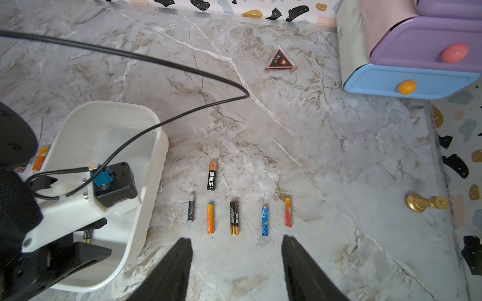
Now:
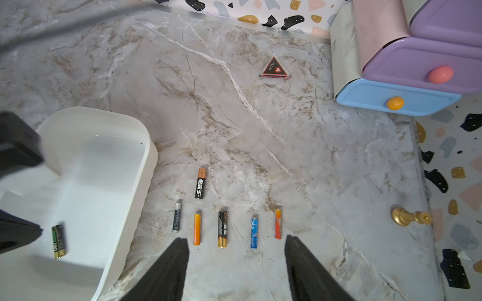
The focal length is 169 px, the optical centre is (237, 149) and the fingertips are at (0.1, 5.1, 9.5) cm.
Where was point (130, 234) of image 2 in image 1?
[145, 223]
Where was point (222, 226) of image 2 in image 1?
[234, 215]
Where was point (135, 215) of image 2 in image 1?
[149, 206]
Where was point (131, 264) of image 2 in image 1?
[152, 252]
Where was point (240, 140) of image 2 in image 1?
[249, 133]
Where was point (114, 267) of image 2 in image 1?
[133, 253]
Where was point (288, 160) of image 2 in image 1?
[297, 150]
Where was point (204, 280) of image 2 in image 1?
[219, 266]
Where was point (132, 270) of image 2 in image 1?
[153, 257]
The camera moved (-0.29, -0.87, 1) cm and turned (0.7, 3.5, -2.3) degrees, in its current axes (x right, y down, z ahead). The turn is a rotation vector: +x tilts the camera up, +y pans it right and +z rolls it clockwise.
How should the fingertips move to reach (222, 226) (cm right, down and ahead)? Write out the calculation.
Same point in image 1: (234, 215)
Lens distortion: small
Without the rotation = (234, 215) rotated by (-0.7, -3.5, 2.3) degrees = (221, 217)
Shift in y = 217 - 226 = -9 px, too small to triangulate
Depth ~ 26.4 cm
Right of the camera ~ -2.3 cm
Down from the camera ~ 11.2 cm
Offset = (right, down, depth) - fingertips = (-2.3, 11.2, 26.4) - (0.1, 5.1, 9.5) = (-2.4, 6.1, 16.9) cm
Between the fingers? no
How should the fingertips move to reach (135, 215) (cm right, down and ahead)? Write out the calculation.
Same point in image 1: (149, 206)
Lens distortion: small
Without the rotation = (149, 206) rotated by (-0.7, -3.5, 2.3) degrees = (133, 206)
Shift in y = 206 - 215 = -9 px, too small to triangulate
Depth ~ 24.6 cm
Right of the camera ~ -14.8 cm
Down from the camera ~ 8.9 cm
Offset = (right, down, depth) - fingertips = (-14.8, 8.9, 24.6) - (0.1, 5.1, 9.5) = (-14.9, 3.8, 15.1) cm
Between the fingers? no
